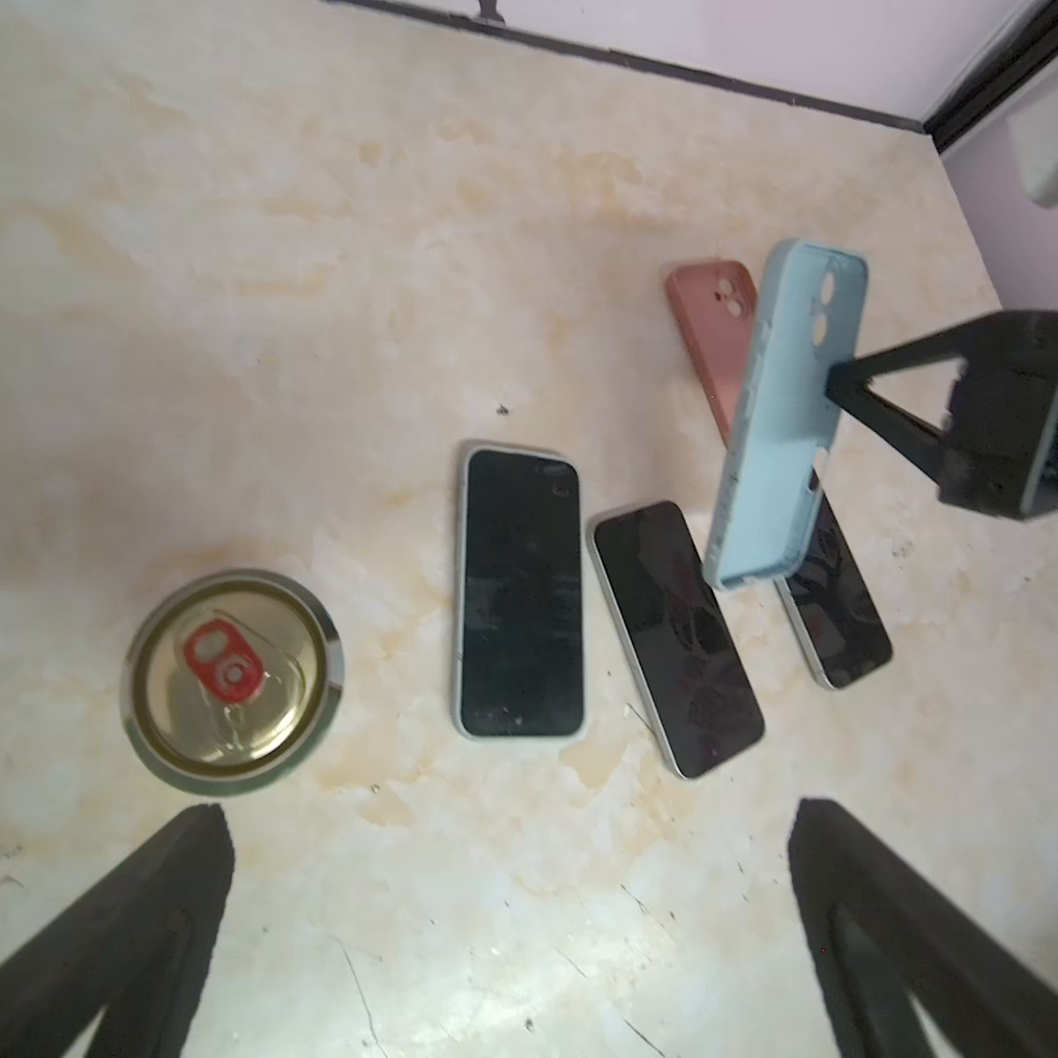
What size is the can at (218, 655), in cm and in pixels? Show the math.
True size ≈ 5.9 cm
Edge pixels: (184, 588), (279, 777)
Apparent size = √((279 − 184)² + (777 − 588)²) = 212 px
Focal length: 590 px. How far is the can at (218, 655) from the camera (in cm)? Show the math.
Depth = focal length × true size / apparent size = 590 × 5.9 / 212 = 16.4 cm
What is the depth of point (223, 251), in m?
0.33
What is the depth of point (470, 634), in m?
0.31
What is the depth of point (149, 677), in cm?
16.8
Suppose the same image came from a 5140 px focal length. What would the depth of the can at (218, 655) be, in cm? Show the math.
Depth = focal length × true size / apparent size = 5140 × 5.9 / 212 = 143.0 cm
